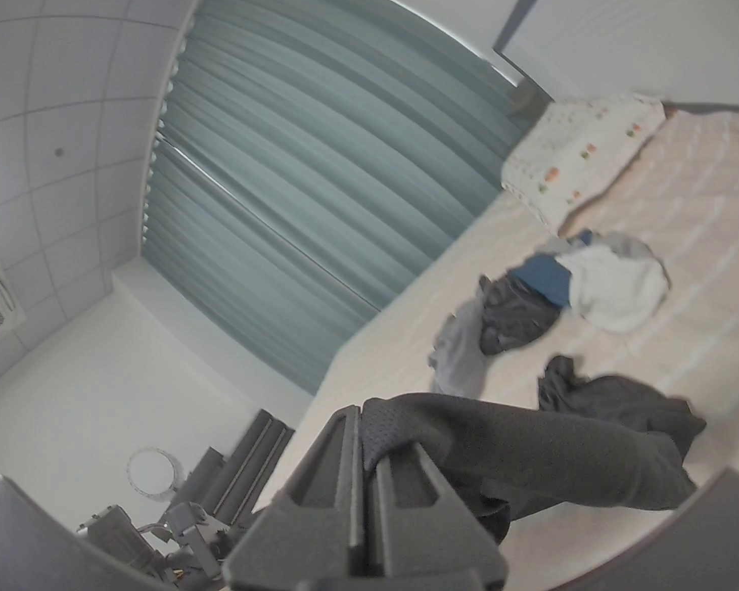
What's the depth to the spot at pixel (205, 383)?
261.0cm
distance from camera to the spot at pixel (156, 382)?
227.7cm
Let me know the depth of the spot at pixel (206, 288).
250.0cm
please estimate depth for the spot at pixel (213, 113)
146.6cm
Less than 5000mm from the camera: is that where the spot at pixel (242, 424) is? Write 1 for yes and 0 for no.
1
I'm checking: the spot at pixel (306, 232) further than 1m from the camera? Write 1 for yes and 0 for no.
1
